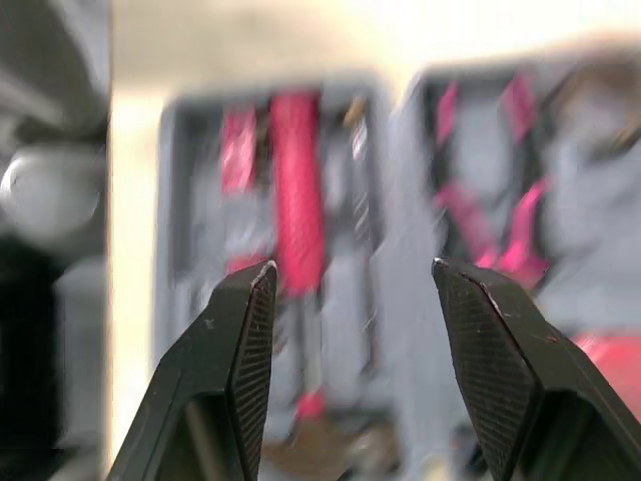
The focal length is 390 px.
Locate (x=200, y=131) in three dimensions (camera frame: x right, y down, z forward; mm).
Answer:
(-67, -58, 211)

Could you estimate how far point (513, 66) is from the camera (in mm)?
189

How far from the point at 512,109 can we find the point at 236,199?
0.139 meters

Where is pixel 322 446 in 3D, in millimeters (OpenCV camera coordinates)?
(-1, 87, 162)

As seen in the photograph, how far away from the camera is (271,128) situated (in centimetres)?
19.6

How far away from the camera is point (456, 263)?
9.5 centimetres

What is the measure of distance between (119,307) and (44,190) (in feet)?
0.514

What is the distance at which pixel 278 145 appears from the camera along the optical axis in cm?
19.2

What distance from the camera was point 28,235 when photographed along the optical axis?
11.15 inches

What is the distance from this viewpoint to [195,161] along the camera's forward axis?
20.8 cm

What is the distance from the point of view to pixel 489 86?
0.623ft

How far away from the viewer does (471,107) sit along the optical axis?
0.621ft

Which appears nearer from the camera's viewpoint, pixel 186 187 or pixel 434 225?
pixel 434 225

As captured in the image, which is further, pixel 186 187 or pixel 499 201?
pixel 186 187

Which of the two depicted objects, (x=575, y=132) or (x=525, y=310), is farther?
(x=575, y=132)

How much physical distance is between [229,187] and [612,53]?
0.640 feet

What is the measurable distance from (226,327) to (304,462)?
0.123 m

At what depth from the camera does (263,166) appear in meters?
0.198

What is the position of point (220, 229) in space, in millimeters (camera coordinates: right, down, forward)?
(-51, -5, 192)

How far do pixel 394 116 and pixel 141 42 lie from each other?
16.1 cm

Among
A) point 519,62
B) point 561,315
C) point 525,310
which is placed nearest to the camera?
point 525,310

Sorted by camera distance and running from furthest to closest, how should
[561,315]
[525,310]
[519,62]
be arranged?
[519,62]
[561,315]
[525,310]
